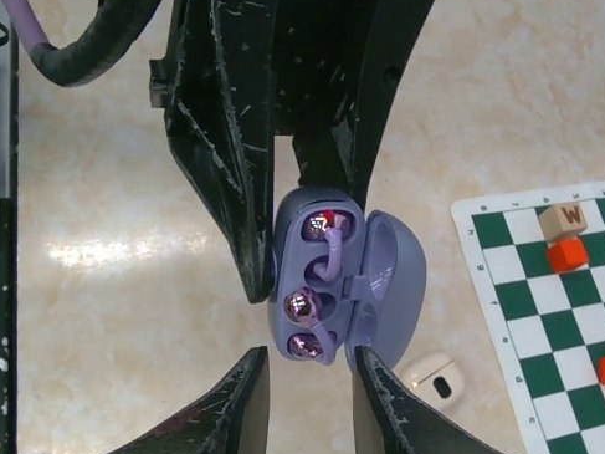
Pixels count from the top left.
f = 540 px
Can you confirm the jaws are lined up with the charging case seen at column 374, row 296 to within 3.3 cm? yep
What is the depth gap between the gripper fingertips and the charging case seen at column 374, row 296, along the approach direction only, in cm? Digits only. 2.5
